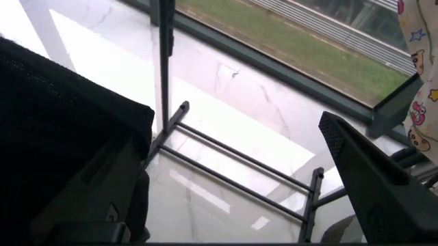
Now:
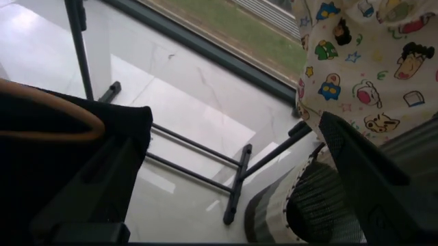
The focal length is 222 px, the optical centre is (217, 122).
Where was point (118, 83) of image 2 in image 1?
[187, 102]
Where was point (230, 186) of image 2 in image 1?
[302, 214]
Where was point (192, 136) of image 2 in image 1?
[258, 156]
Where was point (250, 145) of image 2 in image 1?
[321, 169]
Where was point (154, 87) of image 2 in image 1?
[219, 105]
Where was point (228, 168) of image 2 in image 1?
[297, 193]
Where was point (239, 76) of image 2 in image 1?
[303, 93]
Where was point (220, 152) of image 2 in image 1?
[287, 174]
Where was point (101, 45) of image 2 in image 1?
[171, 66]
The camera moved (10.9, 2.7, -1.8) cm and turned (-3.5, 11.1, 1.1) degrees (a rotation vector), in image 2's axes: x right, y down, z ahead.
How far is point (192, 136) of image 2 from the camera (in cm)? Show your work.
Same point in image 1: (258, 156)
Lens distortion: small
Corrected for the turn = (258, 156) rotated by (3.5, -11.1, -1.1) degrees = (215, 141)
Parallax in x = 215 - 192 = 23 px
Pixels from centre = 215 - 217 = -2 px
Depth = (focal length * move right - pixels from centre * move ahead) / parallax = (222 * 10.9 - (-2) * (-1.8)) / 23 = (2419.8 - 3.6) / 23 = 2416.2 / 23 = 105.1 cm
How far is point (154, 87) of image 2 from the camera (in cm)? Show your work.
Same point in image 1: (219, 105)
Lens distortion: small
Corrected for the turn = (219, 105) rotated by (3.5, -11.1, -1.1) degrees = (175, 91)
Parallax in x = 175 - 154 = 21 px
Pixels from centre = 175 - 217 = -42 px
Depth = (focal length * move right - pixels from centre * move ahead) / parallax = (222 * 10.9 - (-42) * (-1.8)) / 21 = (2419.8 - 75.6) / 21 = 2344.2 / 21 = 111.6 cm
